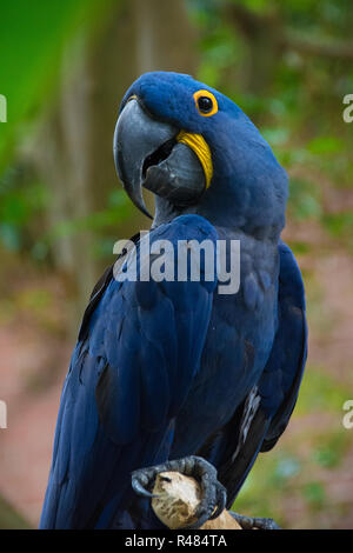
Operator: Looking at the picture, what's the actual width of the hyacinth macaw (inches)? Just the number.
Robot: 6.1
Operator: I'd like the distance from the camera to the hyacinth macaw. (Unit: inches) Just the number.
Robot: 24.9
